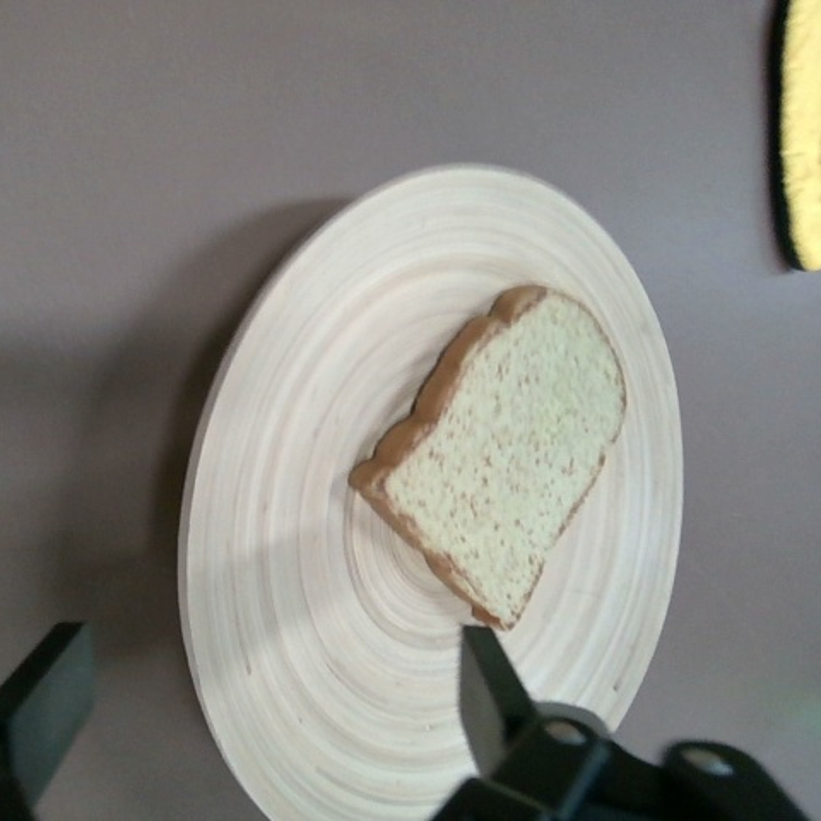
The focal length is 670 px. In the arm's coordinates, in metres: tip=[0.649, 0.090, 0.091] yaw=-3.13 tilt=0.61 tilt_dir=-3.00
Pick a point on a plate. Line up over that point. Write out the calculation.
Plate: at (320, 631)
Spot straight below the gripper: (180, 611)
Gap right in the picture ≈ 0.068 m
Gap up in the picture ≈ -0.025 m
Picture right, in the arm's axes = (cos(yaw), sin(yaw)) = (cos(-3.13), sin(-3.13)) = (-1.000, -0.012)
Picture up, in the arm's axes = (-sin(yaw), cos(yaw)) = (0.012, -1.000)
Move = gap right × picture right + gap up × picture up = 0.068 × (-1.000, -0.012) + (-0.025) × (0.012, -1.000) = (-0.068, 0.024) m
New position = tip + move = (0.649, 0.090) + (-0.068, 0.024) = (0.581, 0.114) m
Distance to move = √((-0.068)² + 0.024²) = 0.072 m
Already lined up (within 0.02 m)? 0.072 ≥ 0.02, so no
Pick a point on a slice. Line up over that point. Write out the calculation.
Slice: at (479, 478)
Spot straight below the gripper: (180, 611)
Gap right in the picture ≈ 0.144 m
Gap up in the picture ≈ 0.032 m
Picture right, in the arm's axes = (cos(yaw), sin(yaw)) = (cos(-3.13), sin(-3.13)) = (-1.000, -0.012)
Picture up, in the arm's axes = (-sin(yaw), cos(yaw)) = (0.012, -1.000)
Move = gap right × picture right + gap up × picture up = 0.144 × (-1.000, -0.012) + 0.032 × (0.012, -1.000) = (-0.144, -0.034) m
New position = tip + move = (0.649, 0.090) + (-0.144, -0.034) = (0.505, 0.056) m
Distance to move = √((-0.144)² + (-0.034)²) = 0.148 m
Already lined up (within 0.02 m)? 0.148 ≥ 0.02, so no
